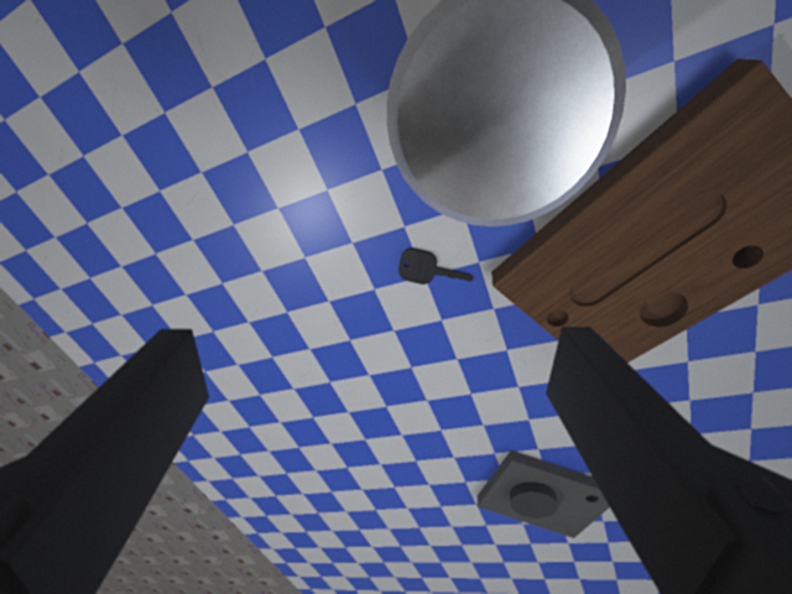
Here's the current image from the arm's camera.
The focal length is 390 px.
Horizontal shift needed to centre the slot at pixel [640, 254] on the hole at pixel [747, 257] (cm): 5.4
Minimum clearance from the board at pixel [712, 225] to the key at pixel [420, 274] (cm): 1.3
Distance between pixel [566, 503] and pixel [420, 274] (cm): 27.2
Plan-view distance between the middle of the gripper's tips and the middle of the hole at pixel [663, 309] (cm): 16.2
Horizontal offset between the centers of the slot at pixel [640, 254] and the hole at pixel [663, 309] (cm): 4.3
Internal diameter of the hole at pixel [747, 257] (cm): 1.4
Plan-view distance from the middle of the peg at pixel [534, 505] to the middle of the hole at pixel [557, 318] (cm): 21.1
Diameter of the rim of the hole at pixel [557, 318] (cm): 1.4
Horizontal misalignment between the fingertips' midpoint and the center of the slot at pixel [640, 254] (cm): 12.6
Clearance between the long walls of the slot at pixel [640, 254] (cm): 2.2
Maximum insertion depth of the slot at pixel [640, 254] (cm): 0.4
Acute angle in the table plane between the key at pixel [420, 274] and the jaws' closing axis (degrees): 8
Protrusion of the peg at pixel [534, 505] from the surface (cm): 1.0
